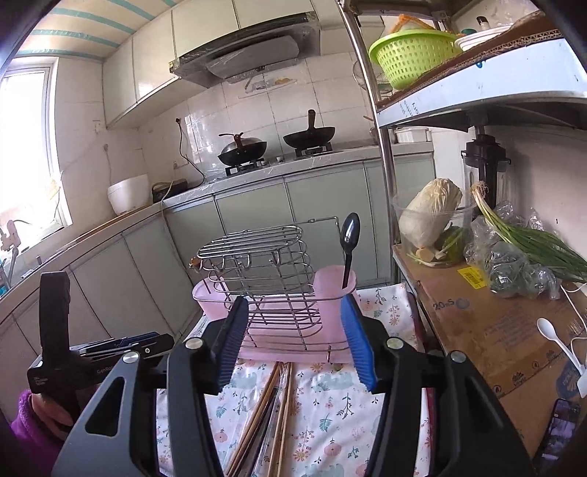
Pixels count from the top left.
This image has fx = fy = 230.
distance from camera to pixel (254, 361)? Estimated at 388 millimeters.
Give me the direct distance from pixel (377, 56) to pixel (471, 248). Looks like 455 millimeters.
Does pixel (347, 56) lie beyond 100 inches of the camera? nope
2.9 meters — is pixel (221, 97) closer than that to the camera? yep
